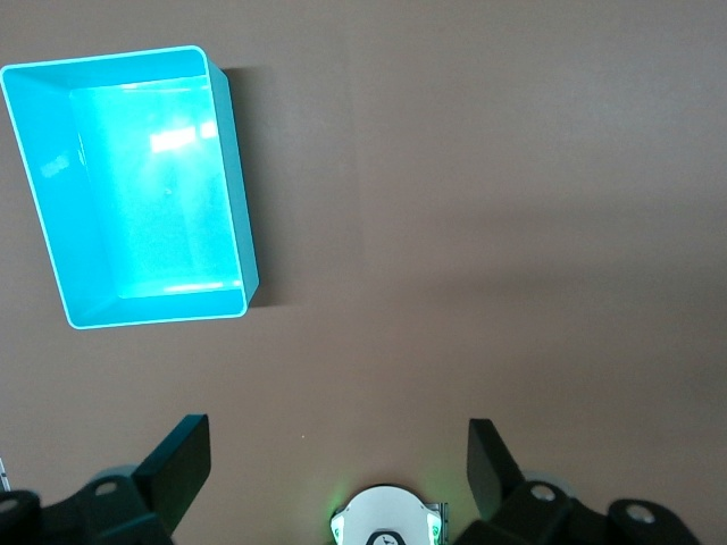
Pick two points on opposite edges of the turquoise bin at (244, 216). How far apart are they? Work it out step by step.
Real size ≈ 32.4 cm
Edges: (110, 54), (151, 322)
Size in the image = sqrt((151 - 110)^2 + (322 - 54)^2) = 271 px
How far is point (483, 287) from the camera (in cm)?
65.4
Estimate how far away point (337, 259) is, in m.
0.648
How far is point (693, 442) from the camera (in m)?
0.713
